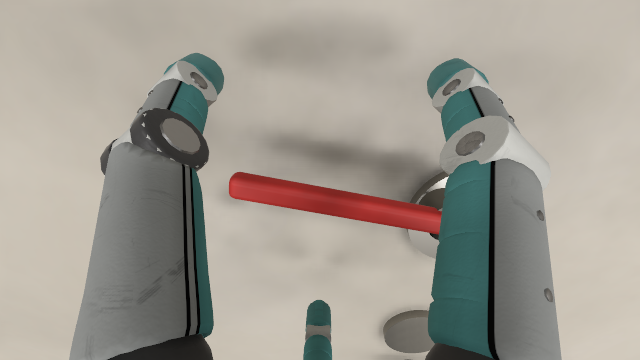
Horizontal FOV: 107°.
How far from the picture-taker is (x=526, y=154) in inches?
2.13

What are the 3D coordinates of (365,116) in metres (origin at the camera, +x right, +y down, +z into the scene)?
(0.030, -0.042, 0.159)

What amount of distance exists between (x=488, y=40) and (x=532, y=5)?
0.024 m

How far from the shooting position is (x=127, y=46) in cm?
14.2

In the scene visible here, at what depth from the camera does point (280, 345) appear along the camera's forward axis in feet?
0.966

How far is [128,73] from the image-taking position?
0.149 metres

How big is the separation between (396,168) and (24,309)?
16.90 inches

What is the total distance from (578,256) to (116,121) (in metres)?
0.388

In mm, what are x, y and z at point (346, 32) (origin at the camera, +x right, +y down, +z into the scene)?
(15, -84, 136)

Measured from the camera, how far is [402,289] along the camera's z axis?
0.240 m

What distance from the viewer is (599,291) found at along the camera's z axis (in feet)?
0.771

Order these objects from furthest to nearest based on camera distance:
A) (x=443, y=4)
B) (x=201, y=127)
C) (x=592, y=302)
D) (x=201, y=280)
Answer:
1. (x=592, y=302)
2. (x=443, y=4)
3. (x=201, y=127)
4. (x=201, y=280)

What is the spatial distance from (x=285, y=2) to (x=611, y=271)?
35.2 centimetres

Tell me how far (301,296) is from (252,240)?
0.086 meters

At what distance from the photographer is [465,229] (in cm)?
4.7

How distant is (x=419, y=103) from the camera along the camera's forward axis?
6.06 inches

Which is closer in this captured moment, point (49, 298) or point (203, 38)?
point (203, 38)

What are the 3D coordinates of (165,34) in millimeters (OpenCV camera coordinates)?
(-89, -84, 139)

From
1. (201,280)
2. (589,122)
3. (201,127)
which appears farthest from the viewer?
(589,122)

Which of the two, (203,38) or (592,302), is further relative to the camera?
(592,302)

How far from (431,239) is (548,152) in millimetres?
101

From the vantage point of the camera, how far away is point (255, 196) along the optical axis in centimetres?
12.9

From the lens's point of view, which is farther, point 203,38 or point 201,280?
point 203,38
